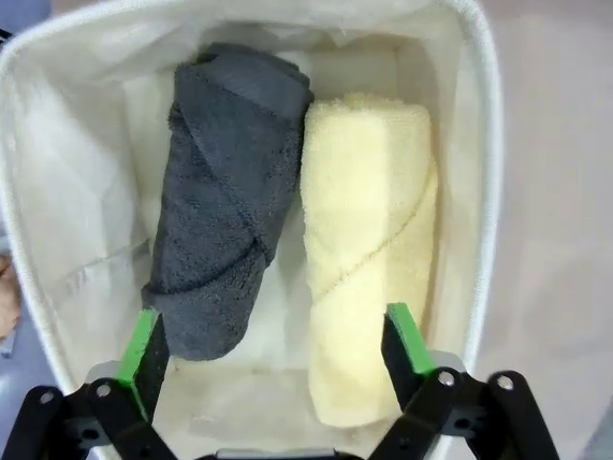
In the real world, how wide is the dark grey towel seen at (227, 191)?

About 7.5 cm.

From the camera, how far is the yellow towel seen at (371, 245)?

Depth: 20.9 cm.

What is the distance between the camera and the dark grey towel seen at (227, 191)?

Roughly 21.9 cm from the viewpoint.

